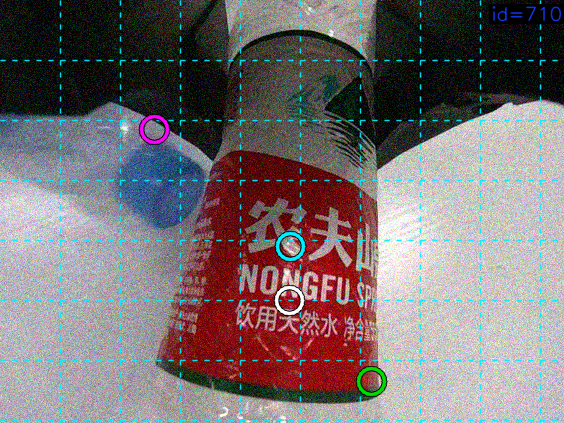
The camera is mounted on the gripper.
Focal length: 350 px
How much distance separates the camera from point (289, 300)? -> 0.077 m
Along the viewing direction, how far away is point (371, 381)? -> 0.083 m
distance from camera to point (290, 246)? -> 0.081 m
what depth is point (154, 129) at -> 0.194 m
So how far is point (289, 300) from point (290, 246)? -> 0.012 m
